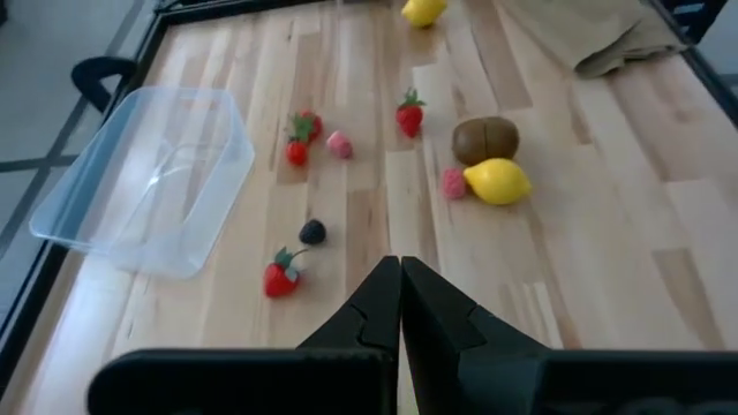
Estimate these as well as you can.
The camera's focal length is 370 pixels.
From the camera's view, relative to the small dark berry, the kiwi is on the right.
best vertical move in the frame to get closer to the strawberry @ (408, 115): up
In the image, the sideways direction toward the strawberry @ (408, 115) for the gripper is right.
Toward the strawberry @ (408, 115), the small dark berry must move in the image in this vertical direction: up.
Considering only the image's vertical axis, the way the kiwi lies from the small dark berry is up.
